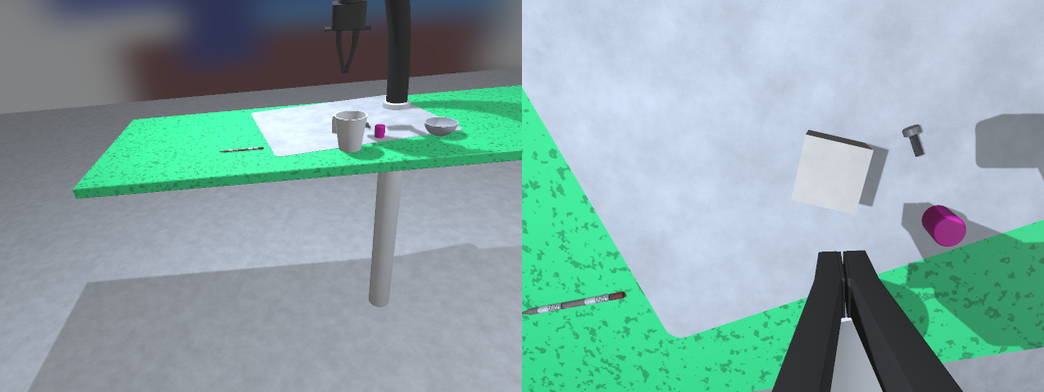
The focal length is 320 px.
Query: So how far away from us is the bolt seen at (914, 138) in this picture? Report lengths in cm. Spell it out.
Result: twenty-seven centimetres
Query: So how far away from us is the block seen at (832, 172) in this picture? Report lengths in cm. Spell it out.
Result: twenty-four centimetres
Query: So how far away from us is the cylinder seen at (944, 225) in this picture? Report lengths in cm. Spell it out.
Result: twenty-six centimetres
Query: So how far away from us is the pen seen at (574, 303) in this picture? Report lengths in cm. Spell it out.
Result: thirty-six centimetres
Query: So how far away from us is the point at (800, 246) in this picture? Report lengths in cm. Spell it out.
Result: thirty-two centimetres
